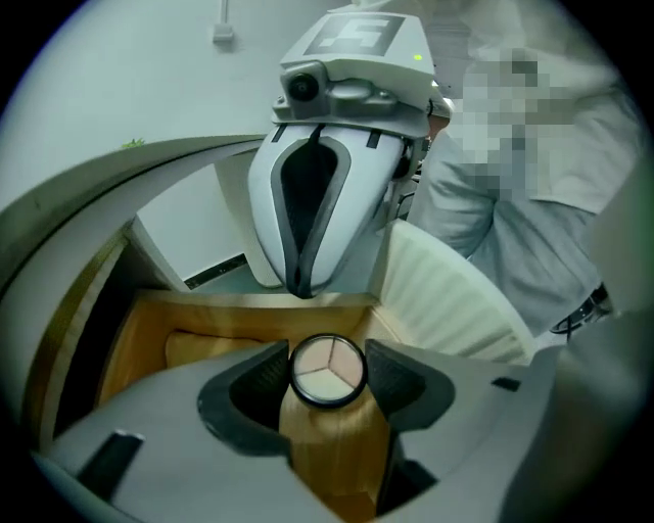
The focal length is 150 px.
**Question:** Any idea how far the round makeup compact near (328, 367) is from pixel (378, 147), in millimetres? A rough figure will do. Spell it out.
**Answer:** One hundred forty-three millimetres.

**Question:** Pixel (323, 162) from pixel (231, 131), distance, in millimetres? A rough figure will do. Spell it out.
**Answer:** Eight hundred fifty-seven millimetres.

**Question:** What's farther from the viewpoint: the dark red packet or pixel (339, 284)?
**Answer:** Not in frame.

